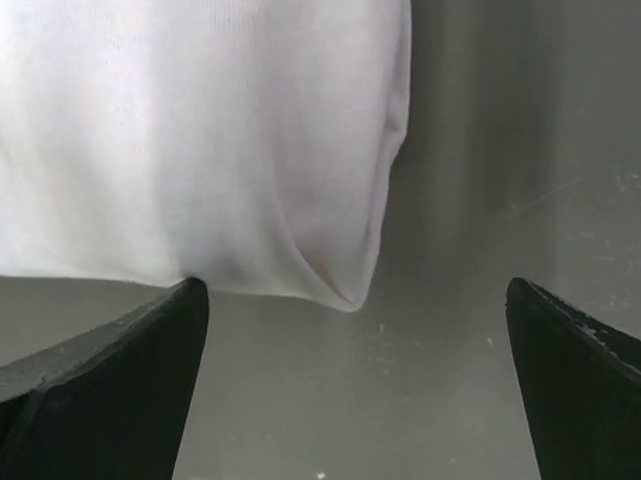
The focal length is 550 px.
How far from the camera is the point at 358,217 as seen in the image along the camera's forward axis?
0.13 m

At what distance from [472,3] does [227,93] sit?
0.08 m

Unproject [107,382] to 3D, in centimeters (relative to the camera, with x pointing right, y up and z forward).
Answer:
(-3.5, -2.3, 9.5)

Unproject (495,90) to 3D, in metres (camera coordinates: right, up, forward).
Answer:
(0.050, 0.043, 0.154)

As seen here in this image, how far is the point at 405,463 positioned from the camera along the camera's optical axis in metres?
0.19

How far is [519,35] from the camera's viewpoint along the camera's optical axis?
5.85 inches

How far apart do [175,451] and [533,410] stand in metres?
0.08

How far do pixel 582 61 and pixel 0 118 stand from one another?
0.498 ft

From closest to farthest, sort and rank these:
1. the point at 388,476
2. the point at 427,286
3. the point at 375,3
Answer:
1. the point at 375,3
2. the point at 427,286
3. the point at 388,476

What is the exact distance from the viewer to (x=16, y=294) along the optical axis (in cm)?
21.6

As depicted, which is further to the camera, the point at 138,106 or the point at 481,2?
the point at 481,2

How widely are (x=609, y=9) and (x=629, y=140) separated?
3.6 centimetres

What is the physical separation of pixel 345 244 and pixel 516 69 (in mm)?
72

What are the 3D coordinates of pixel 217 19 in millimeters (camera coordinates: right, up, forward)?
(-22, 48, 120)

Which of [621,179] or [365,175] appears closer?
[365,175]

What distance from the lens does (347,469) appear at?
197mm

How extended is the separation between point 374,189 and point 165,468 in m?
0.08

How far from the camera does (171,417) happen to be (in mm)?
125

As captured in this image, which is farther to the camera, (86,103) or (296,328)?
(296,328)

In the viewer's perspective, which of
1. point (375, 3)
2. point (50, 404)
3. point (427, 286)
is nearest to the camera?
point (50, 404)

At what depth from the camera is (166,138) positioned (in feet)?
0.42

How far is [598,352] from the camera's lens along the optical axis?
0.300 ft

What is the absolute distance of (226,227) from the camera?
135 mm
